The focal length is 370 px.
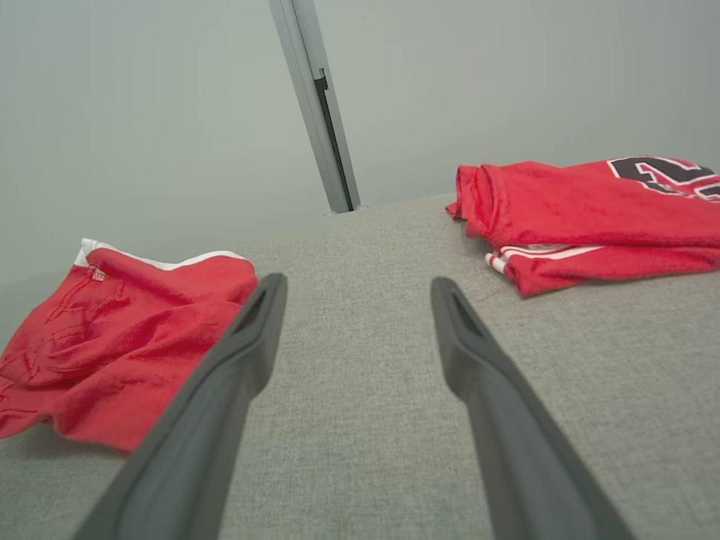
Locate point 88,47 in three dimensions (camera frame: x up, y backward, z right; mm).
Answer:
(382, -606, -465)

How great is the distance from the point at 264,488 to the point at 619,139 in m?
0.763

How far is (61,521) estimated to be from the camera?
7.37 inches

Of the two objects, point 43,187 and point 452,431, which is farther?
point 43,187

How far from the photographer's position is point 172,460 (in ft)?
0.188

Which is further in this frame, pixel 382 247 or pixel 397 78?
pixel 397 78

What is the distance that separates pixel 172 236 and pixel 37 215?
0.314 m

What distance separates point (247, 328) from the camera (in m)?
0.086

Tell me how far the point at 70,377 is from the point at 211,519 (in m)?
0.210

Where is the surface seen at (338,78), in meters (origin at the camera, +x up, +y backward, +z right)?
(0.326, -0.614, -0.036)

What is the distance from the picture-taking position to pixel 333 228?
0.408 metres

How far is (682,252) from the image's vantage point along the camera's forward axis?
23.5 centimetres

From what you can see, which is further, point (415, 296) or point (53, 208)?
point (53, 208)

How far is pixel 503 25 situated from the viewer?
1.815ft

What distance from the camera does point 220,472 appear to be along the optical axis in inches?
2.52

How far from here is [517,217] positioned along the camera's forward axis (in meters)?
0.280

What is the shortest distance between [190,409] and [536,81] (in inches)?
27.74

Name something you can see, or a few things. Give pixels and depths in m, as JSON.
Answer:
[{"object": "garment", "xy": [109, 353], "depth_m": 0.215}]
